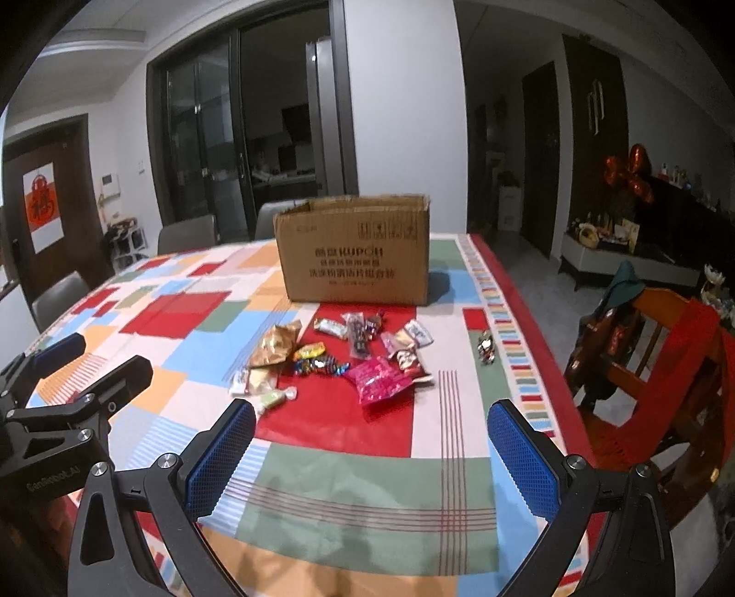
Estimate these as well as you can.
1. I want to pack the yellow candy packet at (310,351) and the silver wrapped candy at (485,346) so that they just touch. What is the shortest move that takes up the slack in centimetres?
18.8
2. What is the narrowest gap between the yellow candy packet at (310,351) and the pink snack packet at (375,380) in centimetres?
4.8
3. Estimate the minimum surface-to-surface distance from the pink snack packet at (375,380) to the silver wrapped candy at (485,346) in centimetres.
10.0
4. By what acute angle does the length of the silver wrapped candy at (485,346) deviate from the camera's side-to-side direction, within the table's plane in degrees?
77
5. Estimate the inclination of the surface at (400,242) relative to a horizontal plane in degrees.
89
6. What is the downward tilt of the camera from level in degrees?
29
